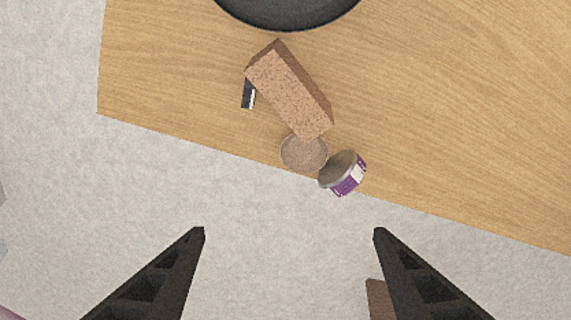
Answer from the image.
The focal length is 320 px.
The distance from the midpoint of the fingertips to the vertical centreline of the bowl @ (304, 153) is 18.2 centimeters.
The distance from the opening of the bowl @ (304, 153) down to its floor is 2.0 centimeters.
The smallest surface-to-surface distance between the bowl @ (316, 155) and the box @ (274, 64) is 0.8 centimeters.
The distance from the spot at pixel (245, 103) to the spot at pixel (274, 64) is 11.2 centimeters.
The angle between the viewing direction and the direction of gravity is 32 deg.
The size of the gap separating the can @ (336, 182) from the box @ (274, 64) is 8.1 centimeters.
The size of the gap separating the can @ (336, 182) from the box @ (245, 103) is 16.2 centimeters.
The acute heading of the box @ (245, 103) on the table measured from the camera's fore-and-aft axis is 6 deg.
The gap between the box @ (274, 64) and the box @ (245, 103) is 1.0 centimeters.
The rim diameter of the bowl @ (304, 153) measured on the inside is 8.1 centimeters.
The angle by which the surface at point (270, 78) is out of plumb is 90 deg.
